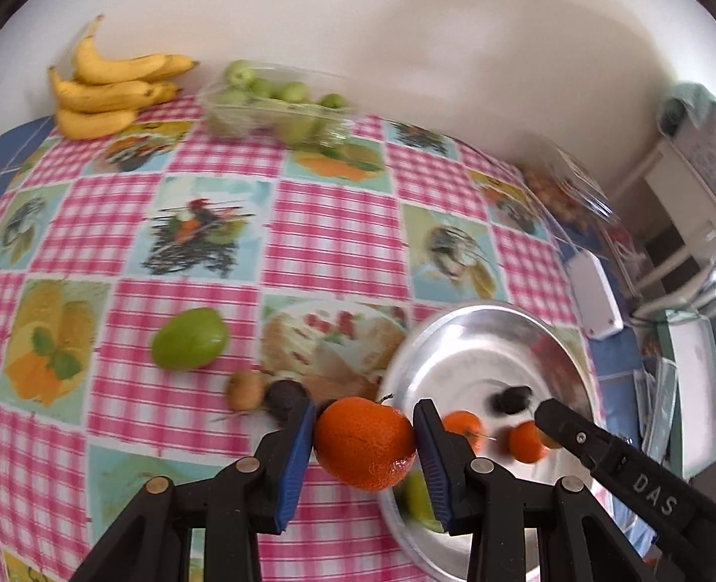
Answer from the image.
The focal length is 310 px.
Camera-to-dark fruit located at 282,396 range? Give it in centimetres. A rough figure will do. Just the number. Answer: 18
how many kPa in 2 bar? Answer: 200 kPa
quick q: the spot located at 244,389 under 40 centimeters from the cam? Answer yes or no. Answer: yes
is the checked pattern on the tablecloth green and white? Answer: No, it's pink and white.
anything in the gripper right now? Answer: Yes, a round orange fruit is between the fingers.
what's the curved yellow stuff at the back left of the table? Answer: Those are bananas.
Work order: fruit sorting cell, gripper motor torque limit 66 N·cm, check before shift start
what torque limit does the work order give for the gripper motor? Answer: The work order gives a torque limit of 66 N·cm.
